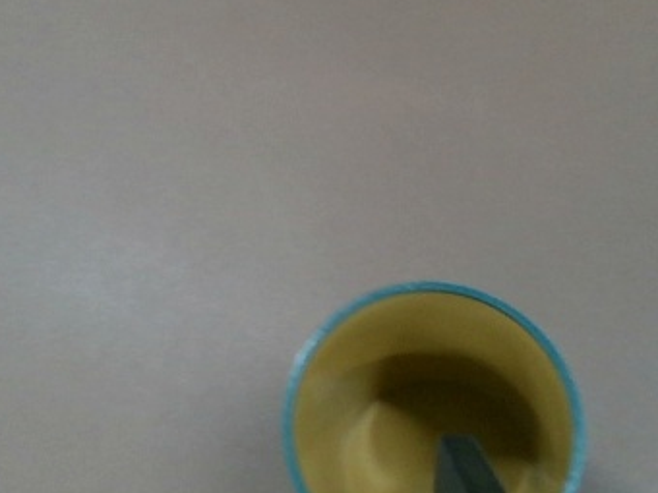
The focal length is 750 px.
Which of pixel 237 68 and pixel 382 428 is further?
pixel 237 68

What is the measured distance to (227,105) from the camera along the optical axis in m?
0.40

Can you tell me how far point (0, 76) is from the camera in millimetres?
434

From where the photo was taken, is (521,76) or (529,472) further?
(521,76)

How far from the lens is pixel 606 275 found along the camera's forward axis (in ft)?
1.07

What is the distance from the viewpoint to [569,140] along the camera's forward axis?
35.6 centimetres

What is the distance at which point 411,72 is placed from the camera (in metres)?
0.39

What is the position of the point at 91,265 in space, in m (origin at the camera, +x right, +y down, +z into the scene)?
(-0.118, 0.010, 0.365)

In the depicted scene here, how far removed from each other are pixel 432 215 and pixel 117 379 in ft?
0.53

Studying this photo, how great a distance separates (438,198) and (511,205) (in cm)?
3.3

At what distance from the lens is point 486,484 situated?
13.3 centimetres

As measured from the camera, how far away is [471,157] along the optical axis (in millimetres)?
360

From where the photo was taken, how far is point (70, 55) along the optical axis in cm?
43.2

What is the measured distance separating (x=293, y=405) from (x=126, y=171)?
204 millimetres

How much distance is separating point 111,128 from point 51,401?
15.1 centimetres

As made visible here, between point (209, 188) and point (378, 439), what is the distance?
0.487 ft

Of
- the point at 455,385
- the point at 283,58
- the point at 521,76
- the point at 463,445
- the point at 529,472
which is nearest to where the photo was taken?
the point at 463,445

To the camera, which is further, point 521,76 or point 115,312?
point 521,76

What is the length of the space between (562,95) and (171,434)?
0.787 ft

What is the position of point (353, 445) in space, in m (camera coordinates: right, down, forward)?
(0.009, 0.079, 0.307)

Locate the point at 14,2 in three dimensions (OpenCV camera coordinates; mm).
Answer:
(-205, -159, 462)

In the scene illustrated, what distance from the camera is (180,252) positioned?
1.186ft

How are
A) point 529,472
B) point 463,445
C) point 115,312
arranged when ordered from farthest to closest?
point 115,312 > point 529,472 > point 463,445
